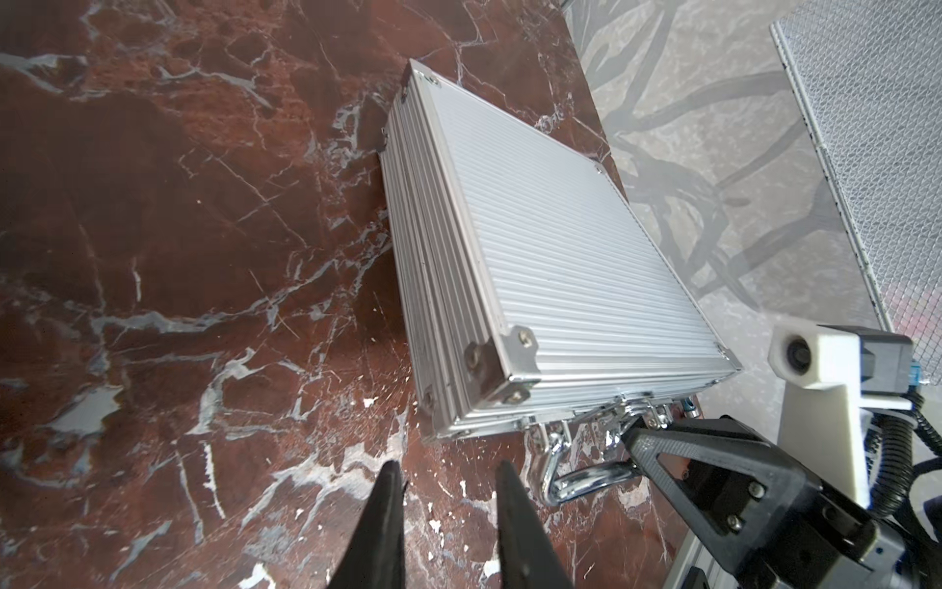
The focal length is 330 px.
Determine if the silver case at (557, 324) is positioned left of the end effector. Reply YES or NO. NO.
